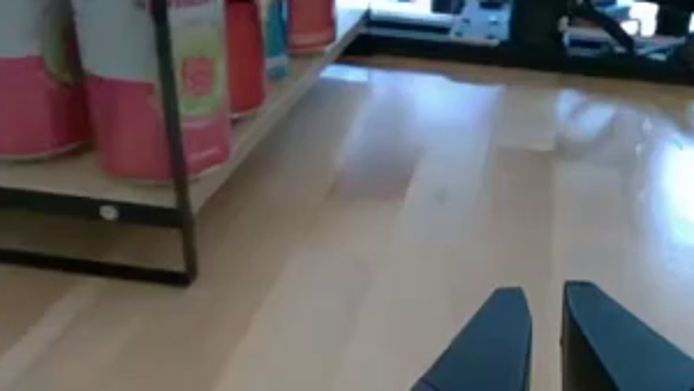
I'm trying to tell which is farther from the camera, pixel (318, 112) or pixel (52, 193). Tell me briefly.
I think pixel (318, 112).
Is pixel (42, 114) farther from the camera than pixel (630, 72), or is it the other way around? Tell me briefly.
That would be pixel (630, 72).
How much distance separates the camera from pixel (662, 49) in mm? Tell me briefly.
The depth is 674 millimeters.
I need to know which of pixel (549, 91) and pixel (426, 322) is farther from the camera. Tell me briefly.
Pixel (549, 91) is further.
